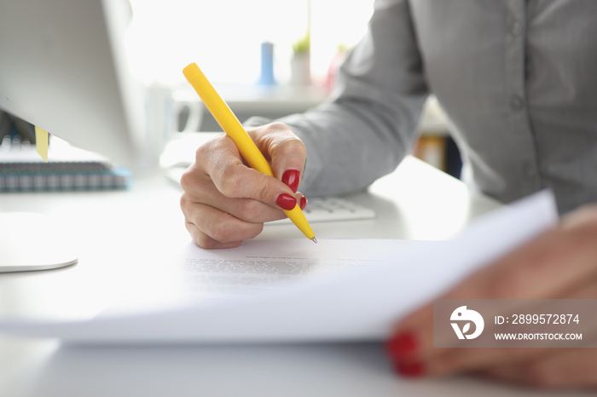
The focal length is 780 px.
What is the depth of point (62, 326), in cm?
41.7
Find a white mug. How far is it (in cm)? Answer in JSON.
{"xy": [168, 115], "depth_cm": 99.3}
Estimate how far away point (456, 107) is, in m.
0.864
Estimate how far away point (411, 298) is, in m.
0.401
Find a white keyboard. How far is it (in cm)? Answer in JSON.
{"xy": [333, 210], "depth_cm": 71.3}
